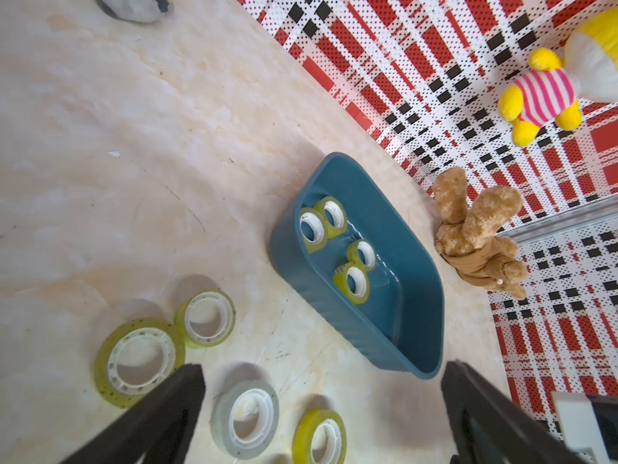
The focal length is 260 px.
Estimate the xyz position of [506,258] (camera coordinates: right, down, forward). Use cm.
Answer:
(39.1, 4.9, 49.6)

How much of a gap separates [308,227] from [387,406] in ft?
0.730

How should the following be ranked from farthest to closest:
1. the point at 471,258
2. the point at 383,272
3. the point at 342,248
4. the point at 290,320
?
1. the point at 471,258
2. the point at 383,272
3. the point at 342,248
4. the point at 290,320

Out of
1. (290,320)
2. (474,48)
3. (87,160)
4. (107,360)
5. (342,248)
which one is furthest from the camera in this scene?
(474,48)

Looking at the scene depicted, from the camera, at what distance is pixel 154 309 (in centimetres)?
19.4

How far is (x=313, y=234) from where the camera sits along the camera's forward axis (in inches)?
12.53

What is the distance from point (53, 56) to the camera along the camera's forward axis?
0.207 m

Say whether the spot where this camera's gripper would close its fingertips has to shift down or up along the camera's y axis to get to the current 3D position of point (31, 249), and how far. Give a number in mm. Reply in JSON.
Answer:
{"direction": "up", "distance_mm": 40}

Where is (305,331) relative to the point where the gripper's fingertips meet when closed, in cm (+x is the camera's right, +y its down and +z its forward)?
(-0.7, 4.7, 17.6)

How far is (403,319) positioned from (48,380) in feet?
1.186

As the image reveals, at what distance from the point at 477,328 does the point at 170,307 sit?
62.1 cm

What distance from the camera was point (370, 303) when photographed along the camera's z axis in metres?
0.352

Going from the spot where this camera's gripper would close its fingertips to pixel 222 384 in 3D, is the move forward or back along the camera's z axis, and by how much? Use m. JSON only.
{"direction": "forward", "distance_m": 0.112}

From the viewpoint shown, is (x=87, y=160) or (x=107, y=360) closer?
(x=107, y=360)

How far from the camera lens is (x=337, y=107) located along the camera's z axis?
18.91 inches

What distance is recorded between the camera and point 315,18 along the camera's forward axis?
16.96 inches

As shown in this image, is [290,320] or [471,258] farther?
[471,258]

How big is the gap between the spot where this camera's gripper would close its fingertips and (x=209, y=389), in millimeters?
145

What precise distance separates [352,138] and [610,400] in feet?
1.412

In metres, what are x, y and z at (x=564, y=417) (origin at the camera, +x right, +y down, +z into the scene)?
(0.182, 0.124, 0.177)

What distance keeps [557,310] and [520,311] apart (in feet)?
0.254

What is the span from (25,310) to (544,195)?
0.911m

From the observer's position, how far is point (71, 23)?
222 mm

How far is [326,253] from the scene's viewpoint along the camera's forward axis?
1.072ft

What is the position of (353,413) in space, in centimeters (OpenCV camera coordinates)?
(4.8, 18.1, 27.7)

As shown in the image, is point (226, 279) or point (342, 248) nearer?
point (226, 279)

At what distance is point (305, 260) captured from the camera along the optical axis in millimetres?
217
